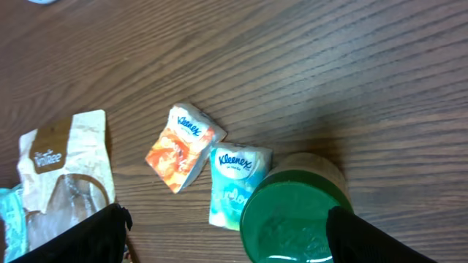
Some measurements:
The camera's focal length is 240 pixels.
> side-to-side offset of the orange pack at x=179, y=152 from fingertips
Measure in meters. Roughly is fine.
0.05 m left.
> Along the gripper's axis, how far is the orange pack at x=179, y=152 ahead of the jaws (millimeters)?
120 mm.
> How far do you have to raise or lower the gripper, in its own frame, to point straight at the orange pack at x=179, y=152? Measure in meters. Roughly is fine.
0.04 m down.
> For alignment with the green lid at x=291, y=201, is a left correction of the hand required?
Nope.
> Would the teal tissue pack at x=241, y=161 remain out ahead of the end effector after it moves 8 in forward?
Nope.
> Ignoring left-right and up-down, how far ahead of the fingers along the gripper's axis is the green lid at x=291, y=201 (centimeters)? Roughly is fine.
3 cm.
